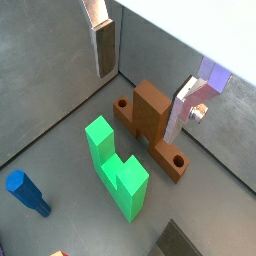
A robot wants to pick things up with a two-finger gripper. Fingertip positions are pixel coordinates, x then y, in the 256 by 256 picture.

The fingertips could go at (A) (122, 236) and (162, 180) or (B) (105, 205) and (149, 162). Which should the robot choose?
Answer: B

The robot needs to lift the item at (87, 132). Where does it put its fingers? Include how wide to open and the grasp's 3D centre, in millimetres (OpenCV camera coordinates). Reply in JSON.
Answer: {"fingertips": [[117, 220], [131, 153]], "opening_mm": 76, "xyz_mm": [0, 58, 222]}

